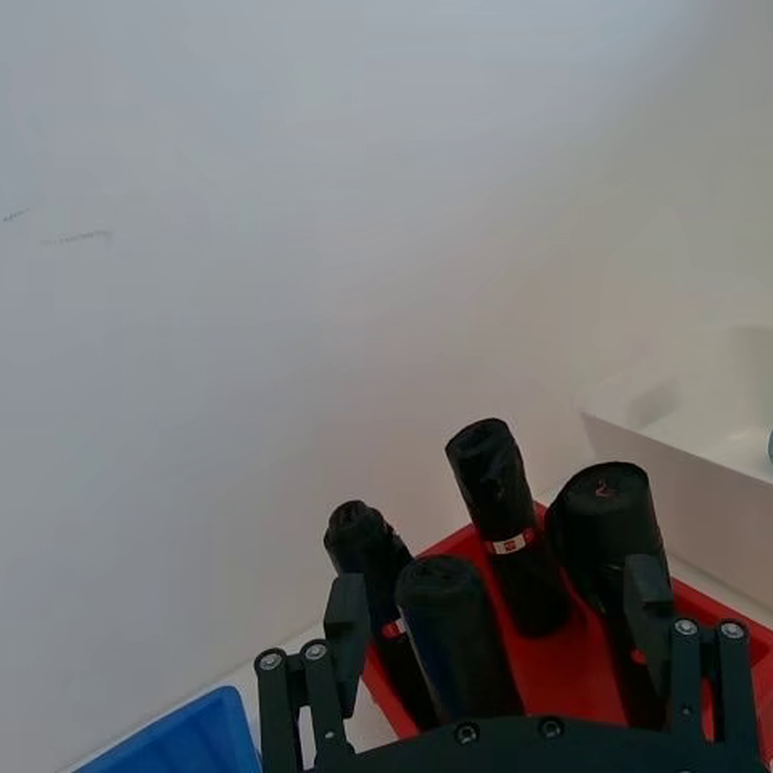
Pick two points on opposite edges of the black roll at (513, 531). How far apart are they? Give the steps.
Actual span: about 15.7 cm
Edge pixels: (471, 424), (551, 629)
Span in pixels = sqrt((551 - 471)^2 + (629 - 424)^2) = 220 px
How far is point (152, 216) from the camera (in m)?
0.43
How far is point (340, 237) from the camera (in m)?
0.50
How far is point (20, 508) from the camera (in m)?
0.42
